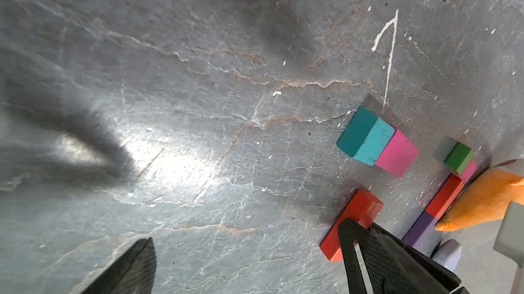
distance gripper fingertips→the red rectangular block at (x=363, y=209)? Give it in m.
0.142
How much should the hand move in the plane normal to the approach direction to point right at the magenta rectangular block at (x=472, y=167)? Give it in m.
right: 0.275 and down: 0.131
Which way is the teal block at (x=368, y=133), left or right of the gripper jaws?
right
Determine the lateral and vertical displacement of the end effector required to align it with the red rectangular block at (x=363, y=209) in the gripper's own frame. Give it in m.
right: 0.081 and down: 0.074
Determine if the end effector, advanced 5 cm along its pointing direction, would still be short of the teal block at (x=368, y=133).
yes
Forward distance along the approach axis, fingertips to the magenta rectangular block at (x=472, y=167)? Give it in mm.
210
